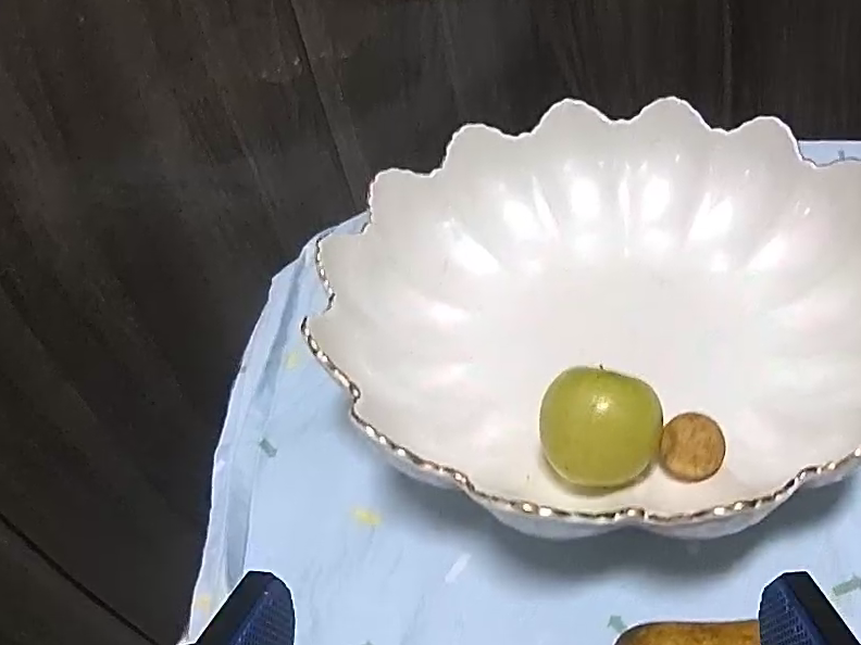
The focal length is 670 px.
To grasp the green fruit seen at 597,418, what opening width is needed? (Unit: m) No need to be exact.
roughly 0.05 m
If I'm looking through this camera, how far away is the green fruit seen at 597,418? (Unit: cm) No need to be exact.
The depth is 24 cm.
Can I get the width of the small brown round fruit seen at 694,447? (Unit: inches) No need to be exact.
Close to 1 in.
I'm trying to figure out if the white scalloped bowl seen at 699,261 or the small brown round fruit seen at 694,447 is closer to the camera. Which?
The small brown round fruit is in front.
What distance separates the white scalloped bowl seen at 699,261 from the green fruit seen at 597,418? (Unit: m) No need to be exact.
Roughly 0.16 m in a straight line.
